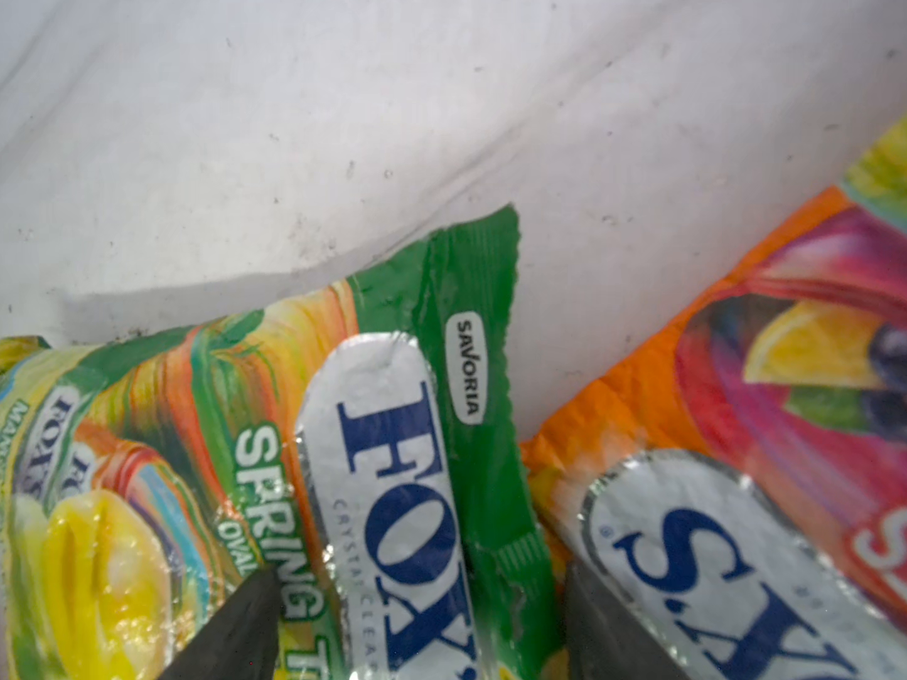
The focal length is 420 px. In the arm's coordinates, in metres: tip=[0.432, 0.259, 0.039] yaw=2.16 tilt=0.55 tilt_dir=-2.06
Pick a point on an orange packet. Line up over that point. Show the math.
Orange packet: pixel (796, 406)
Spot straight below the gripper: (416, 589)
Offset right in the image ≈ 0.069 m
Offset up in the image ≈ 0.042 m
Image right, in the arm's axes = (cos(yaw), sin(yaw)) = (cos(2.16), sin(2.16)) = (-0.556, 0.831)
Image up, in the arm's axes = (-sin(yaw), cos(yaw)) = (-0.831, -0.556)
Move = offset right × image right + offset up × image up = 0.069 × (-0.556, 0.831) + 0.042 × (-0.831, -0.556) = (-0.073, 0.034) m
Goal = tip + move = (0.432, 0.259) + (-0.073, 0.034) = (0.359, 0.293) m
Distance to move = √((-0.073)² + 0.034²) = 0.081 m
Already lined up (within 0.02 m)? 0.081 ≥ 0.02, so no
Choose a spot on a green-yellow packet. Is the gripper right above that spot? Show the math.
Green-yellow packet: pixel (144, 504)
Spot straight below the gripper: (416, 589)
Offset right in the image ≈ -0.056 m
Offset up in the image ≈ 0.018 m
Image right, in the arm's axes = (cos(yaw), sin(yaw)) = (cos(2.16), sin(2.16)) = (-0.556, 0.831)
Image up, in the arm's axes = (-sin(yaw), cos(yaw)) = (-0.831, -0.556)
Move = offset right × image right + offset up × image up = -0.056 × (-0.556, 0.831) + 0.018 × (-0.831, -0.556) = (0.016, -0.057) m
Goal = tip + move = (0.432, 0.259) + (0.016, -0.057) = (0.448, 0.202) m
Distance to move = √(0.016² + (-0.057)²) = 0.059 m
Lined up (within 0.02 m)? 0.059 ≥ 0.02, so no
